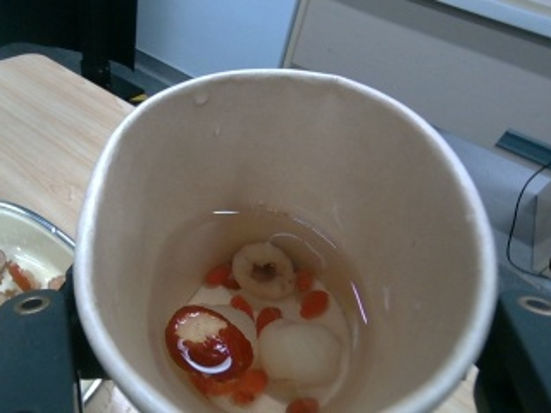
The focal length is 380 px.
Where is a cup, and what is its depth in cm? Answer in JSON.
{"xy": [278, 224], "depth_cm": 14.3}
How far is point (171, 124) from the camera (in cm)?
9.5
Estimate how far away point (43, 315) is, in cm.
6.5
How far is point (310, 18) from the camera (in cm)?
133.1
